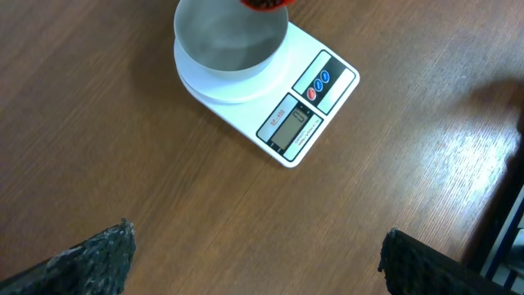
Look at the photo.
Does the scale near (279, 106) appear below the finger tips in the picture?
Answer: No.
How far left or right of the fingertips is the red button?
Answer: Looks like 6.2 centimetres to the right.
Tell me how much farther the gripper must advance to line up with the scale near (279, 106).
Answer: 24.2 centimetres or so.
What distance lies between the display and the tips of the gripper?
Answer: 23.7 centimetres away.
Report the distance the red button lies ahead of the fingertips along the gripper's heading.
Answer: Close to 25.4 centimetres.
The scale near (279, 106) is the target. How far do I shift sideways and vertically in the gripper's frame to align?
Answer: Shift 2.1 centimetres to the right and 2.5 centimetres down.
